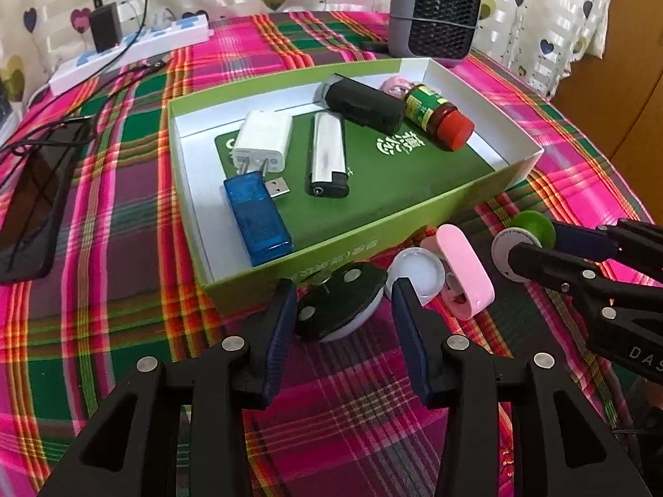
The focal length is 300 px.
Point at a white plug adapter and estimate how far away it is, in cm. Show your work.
Position in the image: (263, 141)
Opposite edges: (235, 140), (290, 141)
Size in the image = √((290 - 235)² + (141 - 140)²) = 55 px
Physical size ≈ 3.4 cm
Distance from the camera = focal length × physical size / size in the image = 300 × 3.4 / 55 = 18.5 cm
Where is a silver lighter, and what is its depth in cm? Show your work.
Position in the image: (328, 156)
Opposite edges: (311, 154), (344, 154)
Size in the image = 344 - 311 = 33 px
Physical size ≈ 2.1 cm
Distance from the camera = focal length × physical size / size in the image = 300 × 2.1 / 33 = 19.1 cm
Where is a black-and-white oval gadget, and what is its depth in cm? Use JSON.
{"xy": [340, 306], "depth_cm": 11.0}
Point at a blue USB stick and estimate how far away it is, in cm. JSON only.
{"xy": [256, 218], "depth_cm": 14.0}
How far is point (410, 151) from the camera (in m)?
0.211
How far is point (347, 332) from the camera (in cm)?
10.6
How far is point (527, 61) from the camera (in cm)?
71.1
